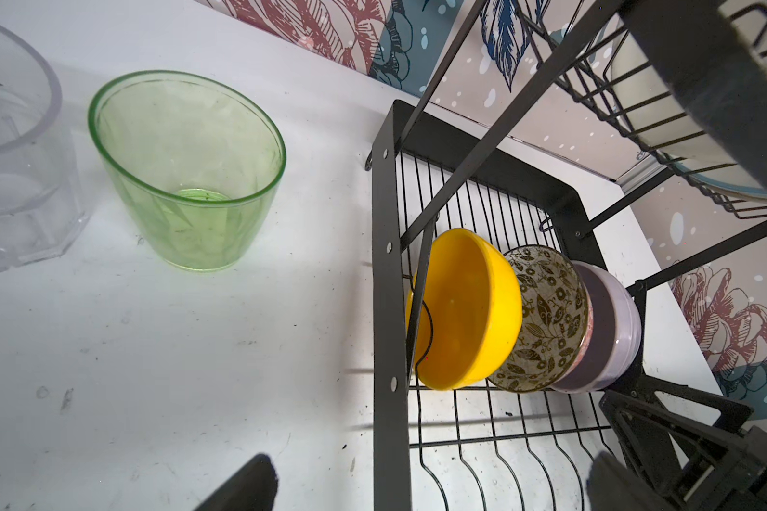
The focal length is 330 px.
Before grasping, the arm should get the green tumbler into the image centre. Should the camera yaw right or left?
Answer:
left
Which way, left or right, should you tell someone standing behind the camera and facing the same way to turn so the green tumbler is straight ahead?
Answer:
left
